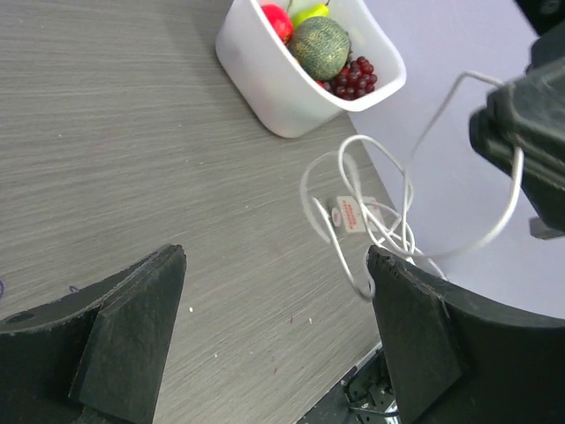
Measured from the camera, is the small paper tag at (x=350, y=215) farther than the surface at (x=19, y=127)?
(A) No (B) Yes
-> (B)
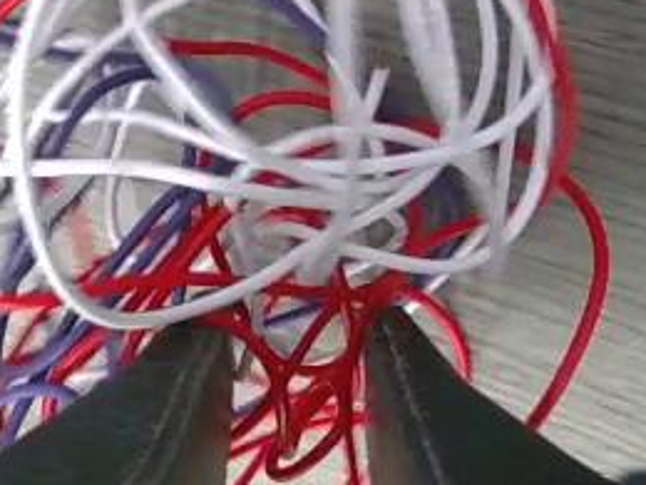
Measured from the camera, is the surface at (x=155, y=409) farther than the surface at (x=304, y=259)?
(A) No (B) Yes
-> (A)
